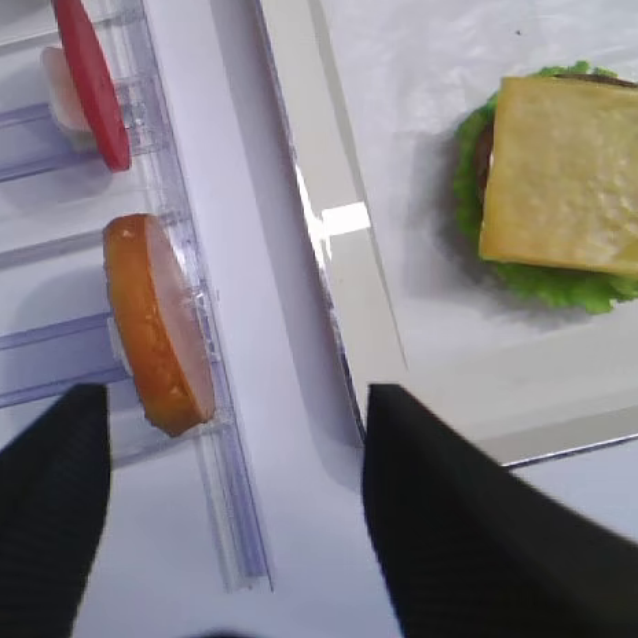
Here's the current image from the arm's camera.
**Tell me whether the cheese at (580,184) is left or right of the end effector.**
right

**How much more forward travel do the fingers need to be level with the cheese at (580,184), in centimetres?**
18

